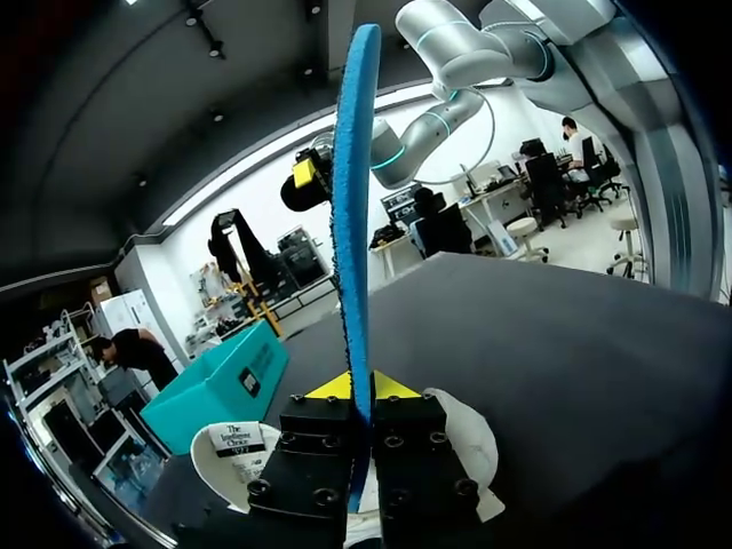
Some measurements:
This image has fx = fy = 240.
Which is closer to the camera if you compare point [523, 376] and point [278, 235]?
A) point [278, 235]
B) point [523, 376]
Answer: B
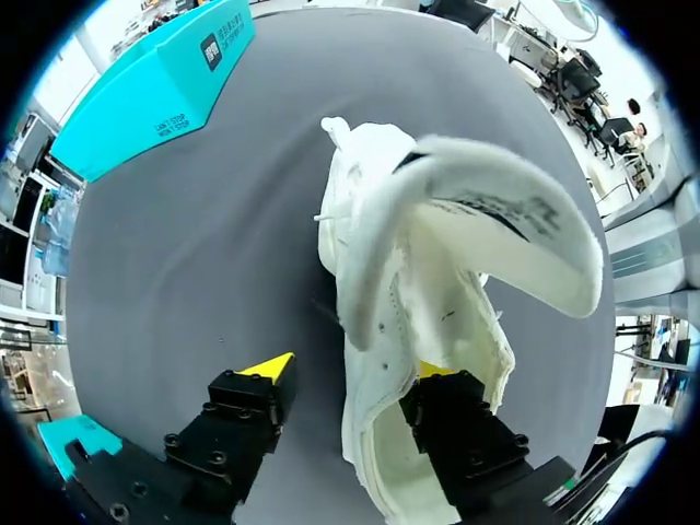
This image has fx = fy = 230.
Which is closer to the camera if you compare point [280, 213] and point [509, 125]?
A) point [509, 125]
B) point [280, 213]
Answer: B
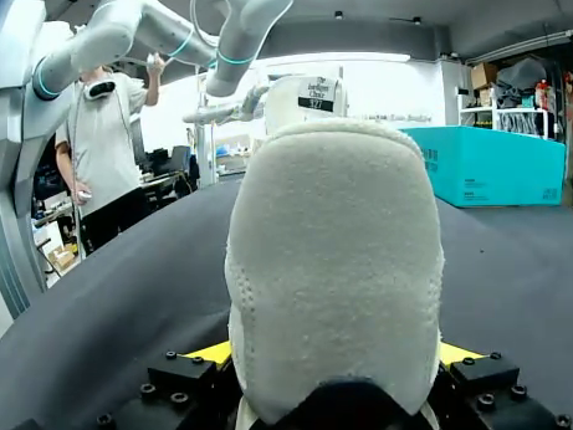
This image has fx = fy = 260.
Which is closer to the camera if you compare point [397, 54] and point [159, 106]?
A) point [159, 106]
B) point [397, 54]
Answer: B
